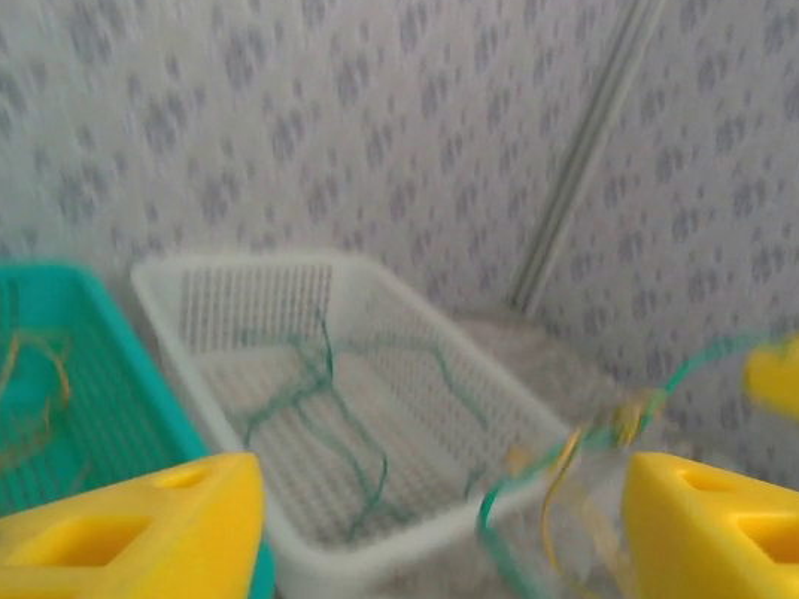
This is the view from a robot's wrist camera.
Prompt: what's the side-to-side gap from the fingers to the teal basket near x=122, y=429
Give it in cm. Return JSON. Use signs: + is right.
Response: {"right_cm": -21.3}

Prompt: tcp to the teal basket near x=122, y=429 along the approach axis, how far
Give it in cm. Return JSON.
Response: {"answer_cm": 23.3}

